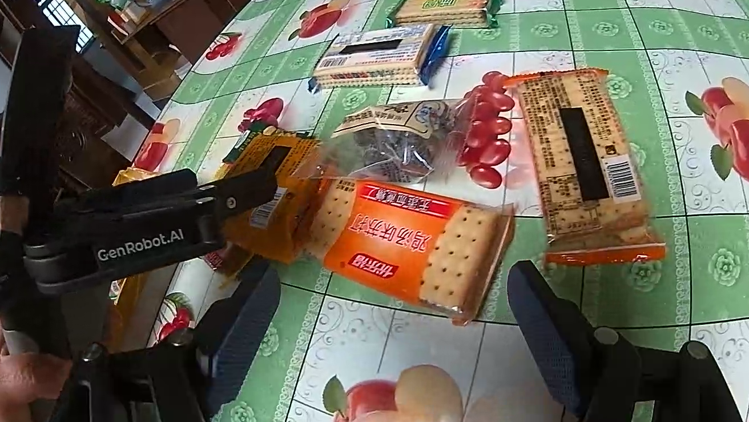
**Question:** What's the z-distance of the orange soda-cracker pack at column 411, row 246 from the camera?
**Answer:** About 0.170 meters.

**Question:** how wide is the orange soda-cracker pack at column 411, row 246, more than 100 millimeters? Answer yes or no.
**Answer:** no

